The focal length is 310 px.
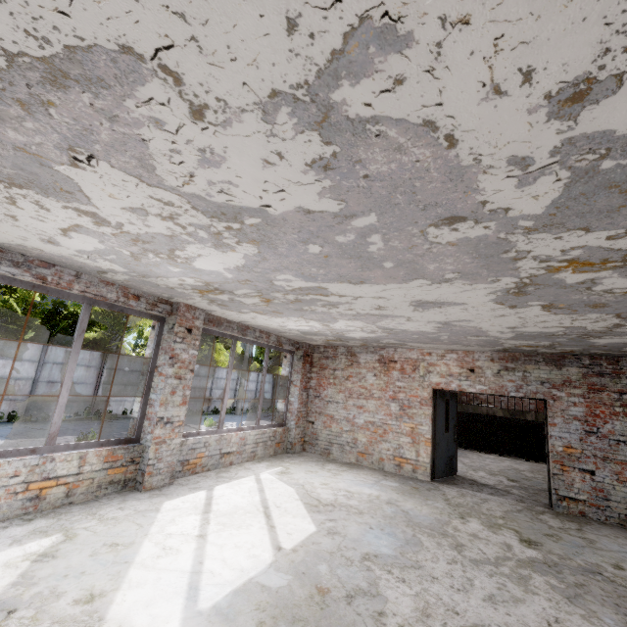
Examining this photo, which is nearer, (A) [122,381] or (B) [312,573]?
(B) [312,573]

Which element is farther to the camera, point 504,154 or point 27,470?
point 27,470

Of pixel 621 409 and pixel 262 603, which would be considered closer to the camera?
pixel 262 603

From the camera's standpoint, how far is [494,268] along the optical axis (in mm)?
2900

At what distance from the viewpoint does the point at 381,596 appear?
3.15 meters

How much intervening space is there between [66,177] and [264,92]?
1708 mm

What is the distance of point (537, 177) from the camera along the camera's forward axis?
169 centimetres

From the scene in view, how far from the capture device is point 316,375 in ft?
31.9

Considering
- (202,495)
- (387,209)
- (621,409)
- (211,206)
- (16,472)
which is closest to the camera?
(387,209)

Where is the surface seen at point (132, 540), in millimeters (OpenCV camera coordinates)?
(-2113, 2651, 3664)

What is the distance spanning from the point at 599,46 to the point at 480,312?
366 cm

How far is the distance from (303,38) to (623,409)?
8593 millimetres

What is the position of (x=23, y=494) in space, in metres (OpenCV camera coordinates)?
(-3.64, 2.27, 3.93)

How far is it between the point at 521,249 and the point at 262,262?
7.77 ft

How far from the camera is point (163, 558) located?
3371 millimetres

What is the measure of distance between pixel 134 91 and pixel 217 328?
5.64m

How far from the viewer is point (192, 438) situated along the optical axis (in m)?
6.18

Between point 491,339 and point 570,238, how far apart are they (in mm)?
4347

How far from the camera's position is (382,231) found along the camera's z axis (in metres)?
2.44

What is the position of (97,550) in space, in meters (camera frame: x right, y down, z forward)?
(-2.34, 2.57, 3.40)

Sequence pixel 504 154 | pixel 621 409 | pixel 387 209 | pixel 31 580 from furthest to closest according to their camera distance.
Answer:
pixel 621 409
pixel 31 580
pixel 387 209
pixel 504 154

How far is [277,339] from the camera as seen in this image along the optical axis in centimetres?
868

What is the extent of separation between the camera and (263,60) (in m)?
1.22
